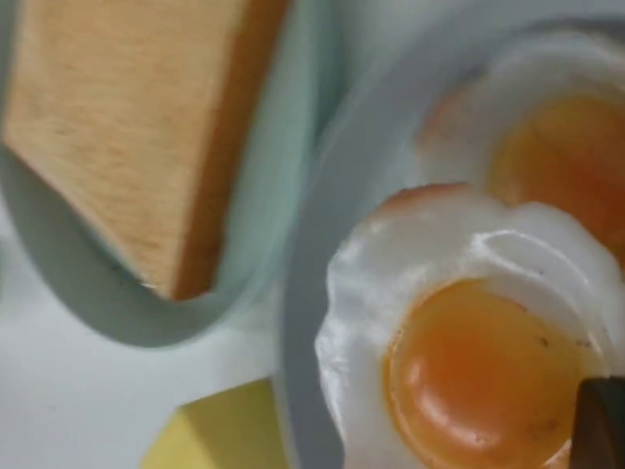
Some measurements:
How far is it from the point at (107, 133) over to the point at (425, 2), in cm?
12.3 centimetres

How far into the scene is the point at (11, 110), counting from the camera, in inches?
11.5 inches

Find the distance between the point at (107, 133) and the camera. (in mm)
253 millimetres

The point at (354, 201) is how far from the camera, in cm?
19.3 centimetres

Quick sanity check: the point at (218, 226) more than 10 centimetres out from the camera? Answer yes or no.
Yes

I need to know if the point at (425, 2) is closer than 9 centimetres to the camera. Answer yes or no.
No

